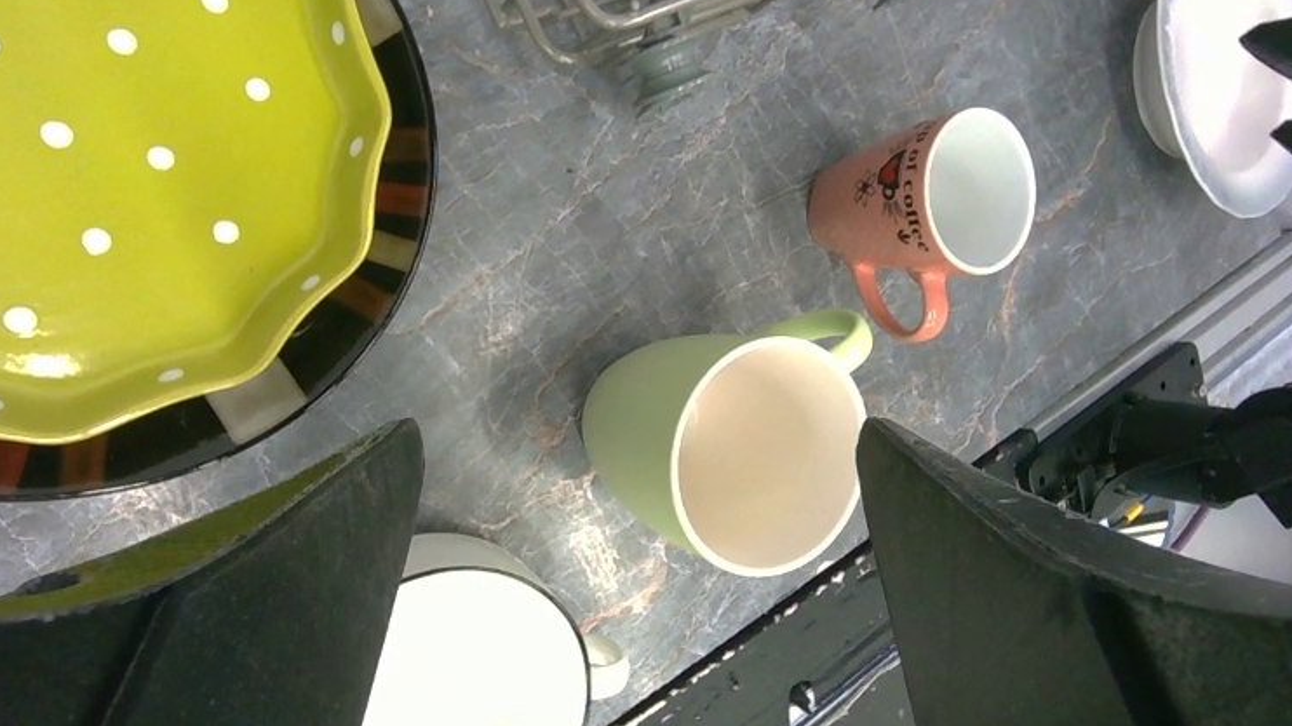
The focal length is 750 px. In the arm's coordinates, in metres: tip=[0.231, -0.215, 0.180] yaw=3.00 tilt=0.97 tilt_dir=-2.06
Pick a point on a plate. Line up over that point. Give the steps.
Plate: pixel (147, 112)
Where the gripper would land: (452, 388)
Error right in the image ≈ -0.100 m
Error up in the image ≈ 0.091 m
Image right, in the arm's axes = (cos(yaw), sin(yaw)) = (cos(3.00), sin(3.00)) = (-0.990, 0.141)
Image up, in the arm's axes = (-sin(yaw), cos(yaw)) = (-0.141, -0.990)
Move = error right × image right + error up × image up = -0.100 × (-0.990, 0.141) + 0.091 × (-0.141, -0.990) = (0.086, -0.104) m
Goal = tip + move = (0.231, -0.215) + (0.086, -0.104) = (0.317, -0.319) m
Length of the move = √(0.086² + (-0.104)²) = 0.135 m
Lined up before the move (within 0.02 m)? 0.135 ≥ 0.02, so no
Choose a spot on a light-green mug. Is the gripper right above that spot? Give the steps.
Light-green mug: pixel (721, 418)
Where the gripper would land: (452, 388)
Error right in the image ≈ 0.112 m
Error up in the image ≈ -0.014 m
Image right, in the arm's axes = (cos(yaw), sin(yaw)) = (cos(3.00), sin(3.00)) = (-0.990, 0.141)
Image up, in the arm's axes = (-sin(yaw), cos(yaw)) = (-0.141, -0.990)
Move = error right × image right + error up × image up = 0.112 × (-0.990, 0.141) + (-0.014) × (-0.141, -0.990) = (-0.109, 0.030) m
Goal = tip + move = (0.231, -0.215) + (-0.109, 0.030) = (0.122, -0.185) m
Length of the move = √((-0.109)² + 0.030²) = 0.113 m
Lined up (within 0.02 m)? 0.113 ≥ 0.02, so no
